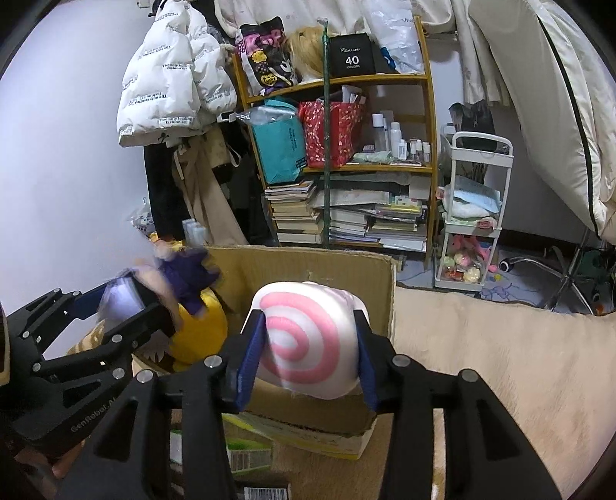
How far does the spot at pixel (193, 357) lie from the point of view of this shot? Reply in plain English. Somewhere near 21 cm.
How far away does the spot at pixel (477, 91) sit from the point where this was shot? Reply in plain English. Maybe 55 cm.
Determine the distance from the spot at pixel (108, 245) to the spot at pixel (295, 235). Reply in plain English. Roughly 93 cm.
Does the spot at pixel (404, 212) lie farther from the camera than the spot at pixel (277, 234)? no
